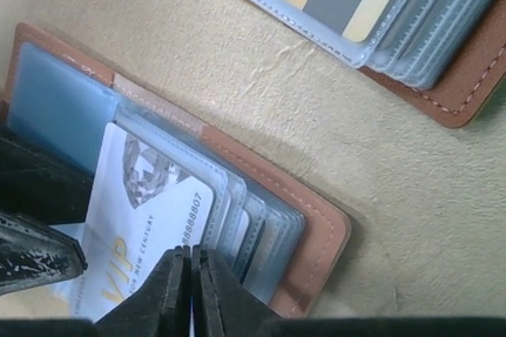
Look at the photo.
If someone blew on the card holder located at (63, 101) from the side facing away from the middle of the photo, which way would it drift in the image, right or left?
Right

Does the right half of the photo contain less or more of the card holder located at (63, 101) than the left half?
Less

